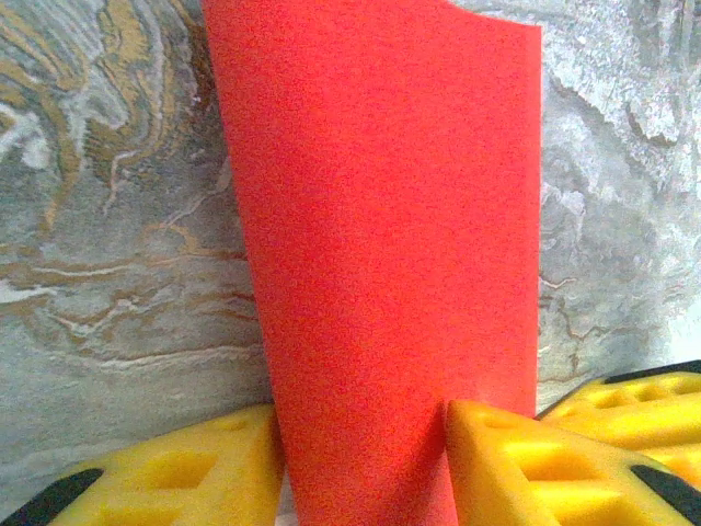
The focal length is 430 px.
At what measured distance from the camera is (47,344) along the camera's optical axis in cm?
6.8

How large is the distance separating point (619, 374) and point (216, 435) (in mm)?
166

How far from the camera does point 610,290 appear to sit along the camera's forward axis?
0.157 metres

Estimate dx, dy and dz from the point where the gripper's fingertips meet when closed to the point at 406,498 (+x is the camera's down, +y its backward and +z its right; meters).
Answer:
(0.018, -0.003, 0.010)

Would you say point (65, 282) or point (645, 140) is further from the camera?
point (645, 140)

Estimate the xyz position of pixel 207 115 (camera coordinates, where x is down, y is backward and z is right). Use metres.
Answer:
(-0.026, -0.074, -0.026)

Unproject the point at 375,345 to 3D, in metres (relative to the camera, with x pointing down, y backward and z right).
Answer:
(0.016, -0.084, 0.004)

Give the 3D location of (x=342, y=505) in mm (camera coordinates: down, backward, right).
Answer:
(52, -91, -3)

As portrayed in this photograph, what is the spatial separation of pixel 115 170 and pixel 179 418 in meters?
0.047

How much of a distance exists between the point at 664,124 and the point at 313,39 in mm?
147

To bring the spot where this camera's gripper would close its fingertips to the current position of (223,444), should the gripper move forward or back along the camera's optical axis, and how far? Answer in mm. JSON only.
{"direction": "back", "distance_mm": 21}

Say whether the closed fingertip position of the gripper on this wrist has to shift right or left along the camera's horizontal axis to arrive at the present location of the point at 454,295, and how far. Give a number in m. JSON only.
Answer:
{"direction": "right", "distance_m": 0.022}

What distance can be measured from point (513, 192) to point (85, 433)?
10.9 cm

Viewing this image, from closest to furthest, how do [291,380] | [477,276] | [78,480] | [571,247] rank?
[78,480], [291,380], [477,276], [571,247]

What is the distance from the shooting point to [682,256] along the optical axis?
185 millimetres

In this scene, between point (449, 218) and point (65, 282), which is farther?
point (449, 218)

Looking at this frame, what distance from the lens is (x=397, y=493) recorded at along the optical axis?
9.4 cm

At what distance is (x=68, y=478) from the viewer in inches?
2.45

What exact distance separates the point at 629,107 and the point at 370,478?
0.464ft

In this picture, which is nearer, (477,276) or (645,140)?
(477,276)

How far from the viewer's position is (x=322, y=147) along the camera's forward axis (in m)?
0.073

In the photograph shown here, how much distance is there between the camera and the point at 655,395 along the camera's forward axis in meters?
0.143

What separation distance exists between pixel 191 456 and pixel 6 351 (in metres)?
0.033

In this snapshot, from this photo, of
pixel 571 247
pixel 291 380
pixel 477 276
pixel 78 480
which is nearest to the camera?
pixel 78 480

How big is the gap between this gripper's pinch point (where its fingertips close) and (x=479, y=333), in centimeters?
4.0

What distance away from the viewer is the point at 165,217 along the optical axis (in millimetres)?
74

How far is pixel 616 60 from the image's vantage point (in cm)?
13.3
